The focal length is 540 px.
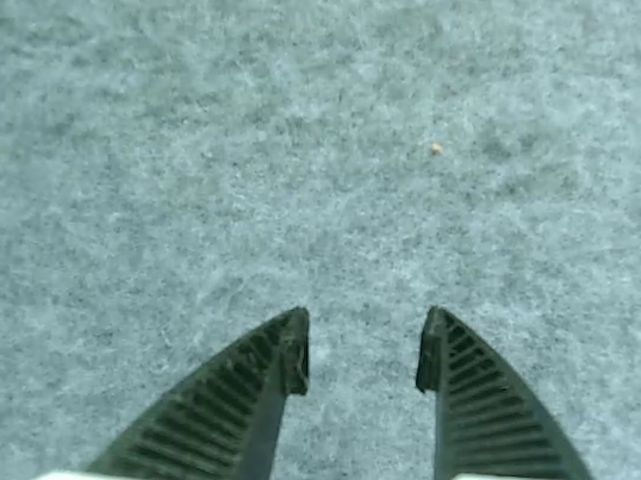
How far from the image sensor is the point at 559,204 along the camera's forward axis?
0.158 meters

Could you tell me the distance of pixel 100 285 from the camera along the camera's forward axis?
0.158 meters

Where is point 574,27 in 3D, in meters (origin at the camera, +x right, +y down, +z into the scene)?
(0.082, -0.068, 0.169)

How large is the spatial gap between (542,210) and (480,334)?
4.1cm

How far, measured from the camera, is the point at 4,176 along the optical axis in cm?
16.3

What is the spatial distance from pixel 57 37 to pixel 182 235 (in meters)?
0.074

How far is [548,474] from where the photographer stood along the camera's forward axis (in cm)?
8.0

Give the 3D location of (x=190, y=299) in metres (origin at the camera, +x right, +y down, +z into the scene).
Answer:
(-0.037, 0.017, 0.157)

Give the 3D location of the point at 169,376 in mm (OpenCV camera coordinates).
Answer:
(-42, 38, 155)

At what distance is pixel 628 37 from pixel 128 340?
180mm

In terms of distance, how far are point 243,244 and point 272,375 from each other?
6.0cm

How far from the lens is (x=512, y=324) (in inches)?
6.07

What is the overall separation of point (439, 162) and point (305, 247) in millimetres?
48

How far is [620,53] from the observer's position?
167mm

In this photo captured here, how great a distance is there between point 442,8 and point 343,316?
0.103 metres

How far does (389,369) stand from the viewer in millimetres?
154

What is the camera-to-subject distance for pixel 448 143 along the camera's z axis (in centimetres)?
16.2

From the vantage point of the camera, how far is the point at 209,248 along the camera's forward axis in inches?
6.27
